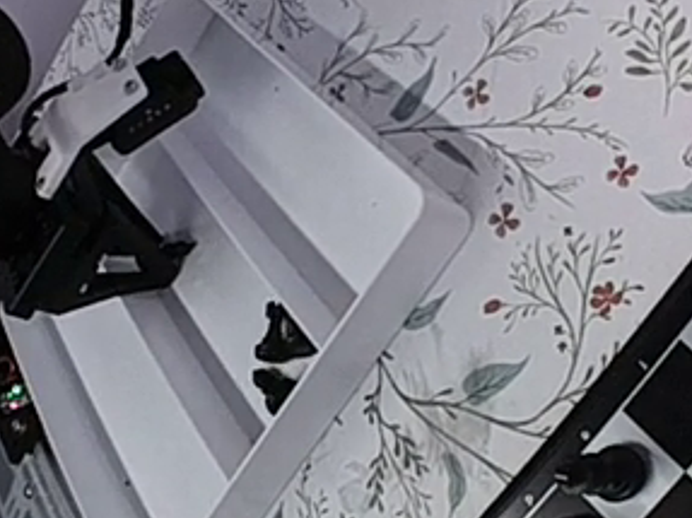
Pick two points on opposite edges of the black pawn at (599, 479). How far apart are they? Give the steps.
True size ≈ 3.0 cm
Endpoints: (563, 491), (648, 463)
Size in pixels = √((648 − 563)² + (491 − 463)²) = 89 px
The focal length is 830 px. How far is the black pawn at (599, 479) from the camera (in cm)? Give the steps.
Distance from the camera = focal length × true size / size in pixels = 830 × 3.0 / 89 = 28.0 cm
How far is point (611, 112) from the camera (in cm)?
32.1
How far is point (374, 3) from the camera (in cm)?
41.4
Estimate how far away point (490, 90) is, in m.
0.359
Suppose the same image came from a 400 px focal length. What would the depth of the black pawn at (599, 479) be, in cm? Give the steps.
Distance from the camera = focal length × true size / size in pixels = 400 × 3.0 / 89 = 13.5 cm
